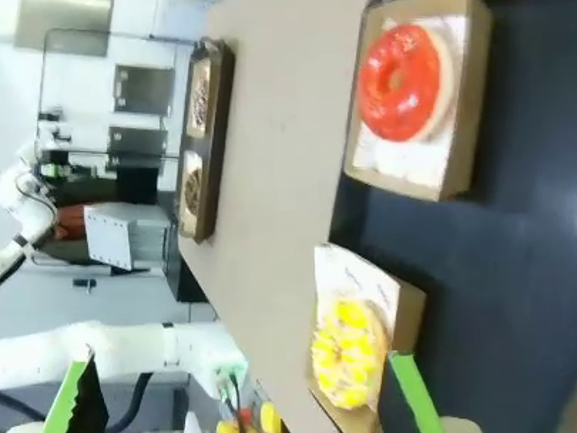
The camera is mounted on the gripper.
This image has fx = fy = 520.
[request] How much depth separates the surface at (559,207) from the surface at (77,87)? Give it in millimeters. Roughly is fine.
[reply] 3529 millimetres
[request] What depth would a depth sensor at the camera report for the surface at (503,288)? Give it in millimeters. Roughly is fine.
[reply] 310 millimetres
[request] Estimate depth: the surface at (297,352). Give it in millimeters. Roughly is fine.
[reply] 596 millimetres
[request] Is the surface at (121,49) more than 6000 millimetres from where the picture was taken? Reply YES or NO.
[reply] NO
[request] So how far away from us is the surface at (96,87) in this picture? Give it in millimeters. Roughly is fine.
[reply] 3865 millimetres
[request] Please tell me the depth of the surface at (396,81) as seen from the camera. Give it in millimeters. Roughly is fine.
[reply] 379 millimetres
